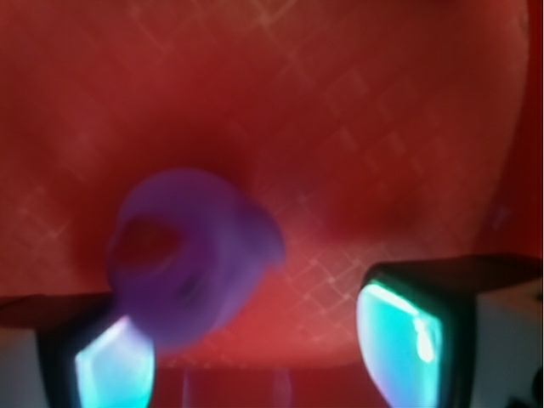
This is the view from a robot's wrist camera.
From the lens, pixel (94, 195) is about 6 centimetres away.
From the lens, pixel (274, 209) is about 7 centimetres away.
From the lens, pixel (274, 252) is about 7 centimetres away.
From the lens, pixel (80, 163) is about 6 centimetres away.
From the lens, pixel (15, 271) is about 7 centimetres away.
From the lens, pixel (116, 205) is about 6 centimetres away.
